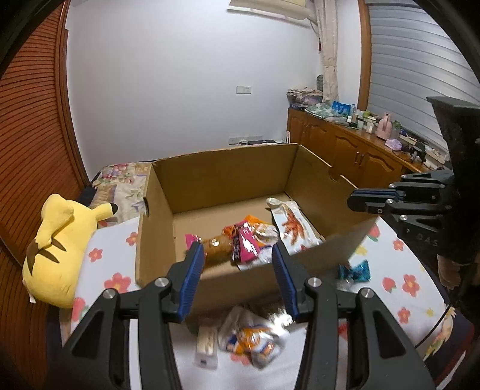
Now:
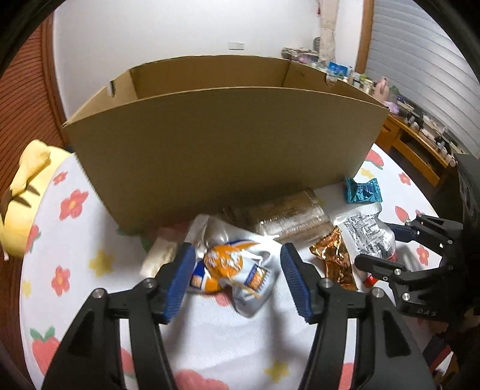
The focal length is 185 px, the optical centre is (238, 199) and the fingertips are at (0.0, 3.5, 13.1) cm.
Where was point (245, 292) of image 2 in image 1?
[259, 357]
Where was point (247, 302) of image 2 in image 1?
[260, 362]
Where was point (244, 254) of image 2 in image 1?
[262, 335]
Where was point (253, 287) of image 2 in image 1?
[264, 354]
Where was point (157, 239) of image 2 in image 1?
[201, 327]
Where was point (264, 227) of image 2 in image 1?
[275, 317]
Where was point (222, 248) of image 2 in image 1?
[248, 329]
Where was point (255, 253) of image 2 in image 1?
[268, 334]
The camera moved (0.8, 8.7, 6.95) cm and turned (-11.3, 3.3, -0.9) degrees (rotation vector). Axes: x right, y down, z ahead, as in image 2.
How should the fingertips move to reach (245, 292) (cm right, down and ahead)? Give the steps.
Same point in image 1: (259, 357)
Lens distortion: too large to triangulate
Depth by eye ≈ 11.7 cm
Right of the camera ≈ 0.5 cm
Down from the camera ≈ 6.5 cm
Offset = (right, down, depth) − fingertips = (0.5, 6.5, 11.7) − (0.0, 3.5, 13.1) = (0.5, 3.0, -1.4) cm
Would closing now pinch that exact spot? no
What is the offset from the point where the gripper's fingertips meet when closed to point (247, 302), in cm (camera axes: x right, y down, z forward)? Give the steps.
Same point in image 1: (260, 362)
Lens distortion: too large to triangulate
Depth by eye ≈ 11.7 cm
Right of the camera ≈ 0.6 cm
Down from the camera ≈ 7.3 cm
Offset = (right, down, depth) − fingertips = (0.6, 7.3, 11.7) − (0.0, 3.5, 13.1) = (0.6, 3.8, -1.4) cm
Would closing now pinch that exact spot? no
